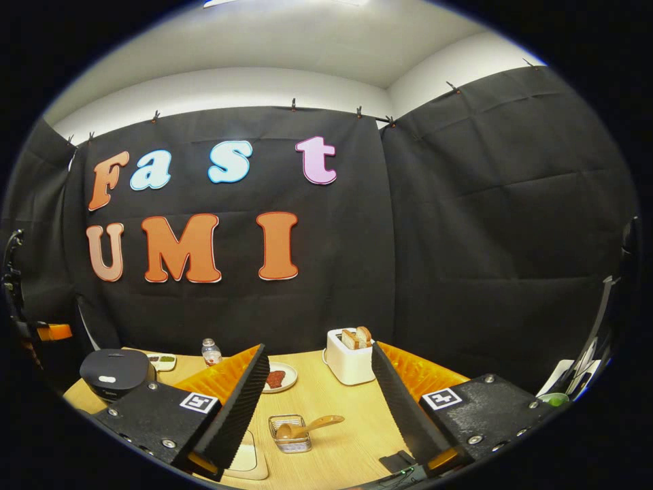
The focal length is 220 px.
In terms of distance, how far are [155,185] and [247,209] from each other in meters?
0.450

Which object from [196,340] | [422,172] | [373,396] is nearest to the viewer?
[373,396]

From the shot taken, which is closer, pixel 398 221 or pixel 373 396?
pixel 373 396

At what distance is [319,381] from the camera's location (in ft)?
1.845

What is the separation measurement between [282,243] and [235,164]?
1.417ft

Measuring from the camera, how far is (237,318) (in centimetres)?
77.3

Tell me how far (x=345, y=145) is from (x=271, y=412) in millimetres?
1210

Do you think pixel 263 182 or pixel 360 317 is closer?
pixel 263 182

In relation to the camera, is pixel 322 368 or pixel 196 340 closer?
pixel 322 368

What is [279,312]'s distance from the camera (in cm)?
82.6

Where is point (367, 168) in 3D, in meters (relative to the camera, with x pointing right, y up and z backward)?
(0.200, 0.417, -0.978)

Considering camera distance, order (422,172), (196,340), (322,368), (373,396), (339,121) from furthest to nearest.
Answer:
1. (339,121)
2. (422,172)
3. (196,340)
4. (322,368)
5. (373,396)

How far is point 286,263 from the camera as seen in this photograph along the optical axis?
84.4 centimetres

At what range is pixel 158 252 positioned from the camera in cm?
67.8

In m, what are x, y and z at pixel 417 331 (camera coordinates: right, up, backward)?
(0.400, -0.418, -0.817)

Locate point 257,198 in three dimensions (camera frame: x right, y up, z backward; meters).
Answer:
(-0.272, 0.211, -0.818)

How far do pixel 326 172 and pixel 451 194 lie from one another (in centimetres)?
53.9

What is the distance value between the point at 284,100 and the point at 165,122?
666 millimetres

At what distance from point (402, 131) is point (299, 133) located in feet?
1.709

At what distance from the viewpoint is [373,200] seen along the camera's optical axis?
975 mm

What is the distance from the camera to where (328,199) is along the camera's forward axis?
0.910 m

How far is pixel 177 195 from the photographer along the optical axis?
0.711 meters

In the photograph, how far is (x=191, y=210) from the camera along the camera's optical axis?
732 mm
